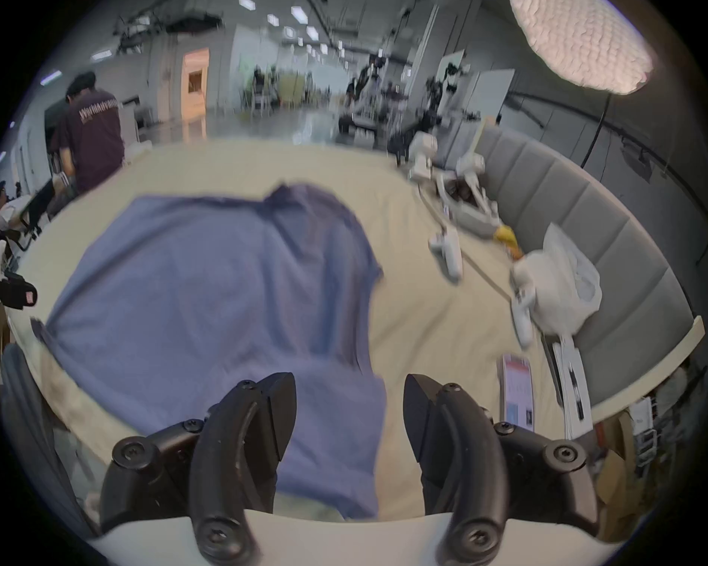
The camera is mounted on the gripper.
Distance to the point at (479, 281) exceeds distance to the point at (285, 320) by how much?
=> 15.0 cm
What's the depth of the shirt at (210, 291) in this frame?
=> 26.5 cm
Find the real distance, not the image one, between the shirt at (210, 291) and the point at (417, 184).
=> 73.2 cm
how far away is the point at (290, 297) from the camera in this shot
=> 29.3 cm
Check which of the point at (450, 110) and the point at (417, 184) is farther from the camera.
=> the point at (450, 110)
Which one is more distant from the lens: the point at (411, 205) or the point at (178, 231)?
=> the point at (411, 205)
Can you estimate how far the point at (285, 320) is from the point at (450, 110)?
=> 269.0 cm
